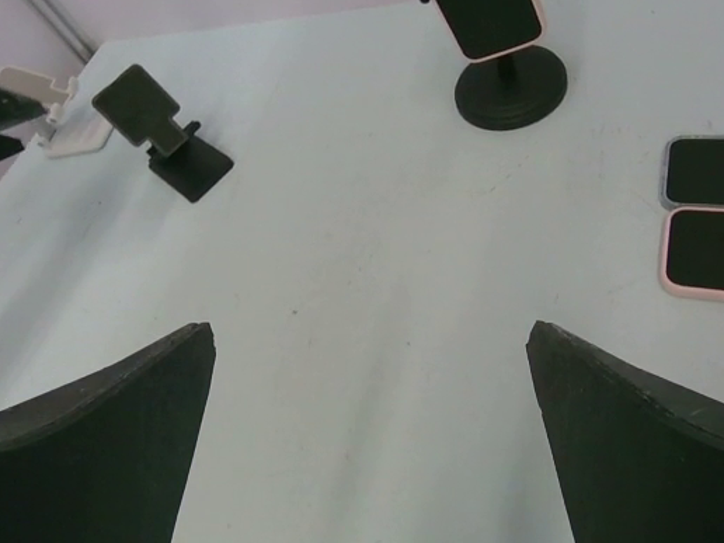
Q1. Guess how far the spot at pixel (354, 212) is from the lens.
(1) 21.4 in (2) 95.9 in (3) 45.3 in (4) 10.1 in
A1. 1

Q2. Guess how far the spot at pixel (322, 107) is from the lens.
(1) 40.9 in (2) 25.4 in
A2. 2

Q3. Guess how far the spot at pixel (662, 418) is from the lens.
(1) 3.2 in (2) 6.2 in
A3. 1

Q4. Guess how far the spot at pixel (194, 338) is from the lens.
(1) 2.9 in (2) 9.6 in (3) 5.3 in (4) 1.6 in
A4. 3

